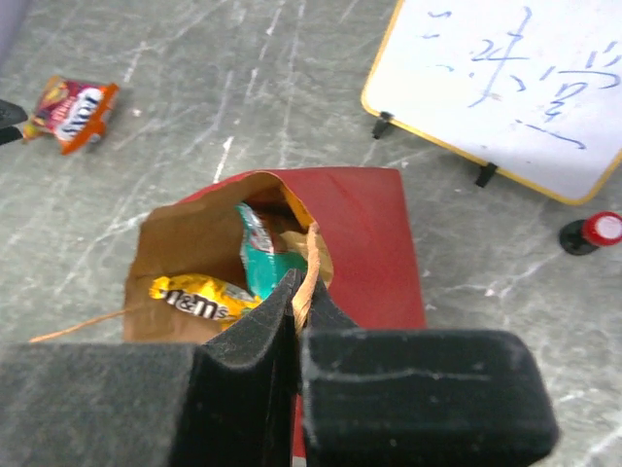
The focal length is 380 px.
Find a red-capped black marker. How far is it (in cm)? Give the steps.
Location: (581, 237)
Opposite edges: (587, 219), (596, 248)
Apparent size = √((596 - 587)² + (248 - 219)²) = 30 px
True size ≈ 3.2 cm
Distance = focal length · true size / apparent size = 380 · 3.2 / 30 = 40.5 cm
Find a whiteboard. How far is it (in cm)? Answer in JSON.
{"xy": [508, 83], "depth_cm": 43.0}
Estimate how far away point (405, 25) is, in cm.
45.5
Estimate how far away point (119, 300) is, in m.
0.564
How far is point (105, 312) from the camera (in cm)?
56.5
